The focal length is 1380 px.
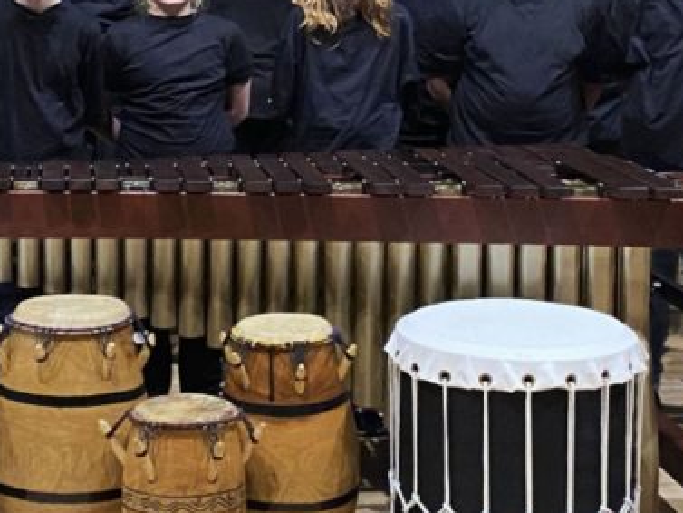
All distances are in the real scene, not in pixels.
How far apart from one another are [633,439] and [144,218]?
1.05 metres

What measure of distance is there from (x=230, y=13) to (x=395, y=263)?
163cm

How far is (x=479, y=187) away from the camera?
2.85 metres

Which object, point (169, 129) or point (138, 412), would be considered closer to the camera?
point (138, 412)

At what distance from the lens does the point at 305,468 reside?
2.80 m

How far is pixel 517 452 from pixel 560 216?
0.51m

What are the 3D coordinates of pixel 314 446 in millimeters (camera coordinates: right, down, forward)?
(-58, 380, 2793)

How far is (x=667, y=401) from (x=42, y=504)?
2.31m

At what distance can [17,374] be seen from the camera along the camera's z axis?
8.95 feet

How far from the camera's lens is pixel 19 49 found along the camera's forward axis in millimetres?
3696

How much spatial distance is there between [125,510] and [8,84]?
1535 mm

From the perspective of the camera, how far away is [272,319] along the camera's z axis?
2812 mm

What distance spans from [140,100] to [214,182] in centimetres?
96

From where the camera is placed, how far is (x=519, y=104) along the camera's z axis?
150 inches

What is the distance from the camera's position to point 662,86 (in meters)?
3.86

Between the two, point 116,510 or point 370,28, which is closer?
point 116,510

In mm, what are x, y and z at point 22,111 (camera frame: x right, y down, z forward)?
(-880, -399, 3719)

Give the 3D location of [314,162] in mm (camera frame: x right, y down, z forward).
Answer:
(-65, -219, 3197)

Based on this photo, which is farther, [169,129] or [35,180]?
[169,129]

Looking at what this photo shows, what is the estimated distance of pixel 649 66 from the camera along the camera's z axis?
3878mm

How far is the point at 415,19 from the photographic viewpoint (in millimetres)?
4035
